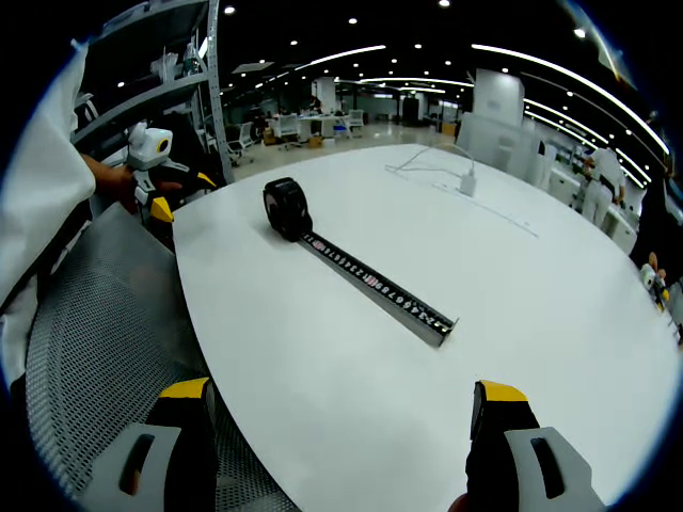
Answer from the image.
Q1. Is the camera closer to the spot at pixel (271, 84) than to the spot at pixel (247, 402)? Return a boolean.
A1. False

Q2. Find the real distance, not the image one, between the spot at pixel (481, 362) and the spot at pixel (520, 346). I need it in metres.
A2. 0.056 meters.

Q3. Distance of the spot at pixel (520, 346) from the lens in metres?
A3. 0.172 meters.

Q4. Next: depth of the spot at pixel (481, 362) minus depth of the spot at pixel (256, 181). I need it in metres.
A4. -0.436 meters.

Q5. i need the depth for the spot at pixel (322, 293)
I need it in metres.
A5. 0.239 meters.

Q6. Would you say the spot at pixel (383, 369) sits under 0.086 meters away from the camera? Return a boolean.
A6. False

